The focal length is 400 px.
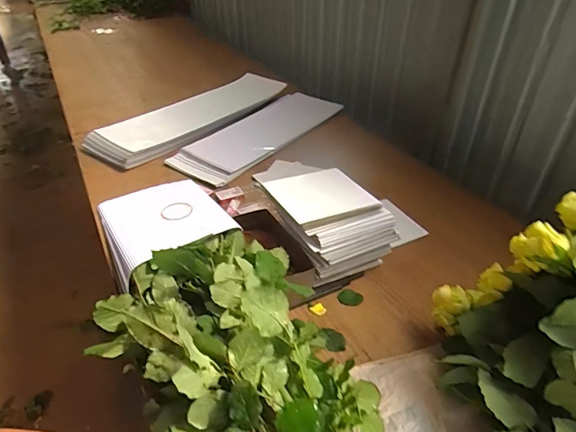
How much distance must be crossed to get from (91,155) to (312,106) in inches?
30.78

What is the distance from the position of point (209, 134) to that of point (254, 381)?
98.5 centimetres

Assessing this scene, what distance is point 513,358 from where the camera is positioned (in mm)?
557

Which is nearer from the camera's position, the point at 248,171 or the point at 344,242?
the point at 344,242

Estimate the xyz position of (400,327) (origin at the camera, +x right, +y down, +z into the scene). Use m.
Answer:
(0.206, 0.204, 0.740)

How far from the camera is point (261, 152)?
1229 mm

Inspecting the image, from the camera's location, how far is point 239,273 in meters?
0.544

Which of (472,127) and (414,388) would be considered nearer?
(414,388)

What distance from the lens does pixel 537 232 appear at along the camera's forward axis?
52.2cm

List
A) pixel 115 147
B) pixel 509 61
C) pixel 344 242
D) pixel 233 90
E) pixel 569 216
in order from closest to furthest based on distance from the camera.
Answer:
pixel 569 216, pixel 344 242, pixel 509 61, pixel 115 147, pixel 233 90

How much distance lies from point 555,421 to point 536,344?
0.350ft

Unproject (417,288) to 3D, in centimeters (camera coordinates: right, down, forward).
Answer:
(26.2, 14.6, 82.0)

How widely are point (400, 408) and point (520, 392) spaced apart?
0.164m

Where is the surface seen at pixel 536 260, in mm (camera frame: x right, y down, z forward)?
(330, 59, 543)

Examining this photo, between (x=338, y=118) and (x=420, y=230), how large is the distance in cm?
63.5

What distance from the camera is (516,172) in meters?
1.122

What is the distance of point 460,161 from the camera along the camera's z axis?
1262 mm

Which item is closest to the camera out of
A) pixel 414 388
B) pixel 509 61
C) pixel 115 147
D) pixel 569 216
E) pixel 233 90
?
pixel 569 216

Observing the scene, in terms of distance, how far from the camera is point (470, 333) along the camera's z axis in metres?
0.617

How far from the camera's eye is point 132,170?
3.768 feet

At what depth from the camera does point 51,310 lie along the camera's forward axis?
6.115 feet

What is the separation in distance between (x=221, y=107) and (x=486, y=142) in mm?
868
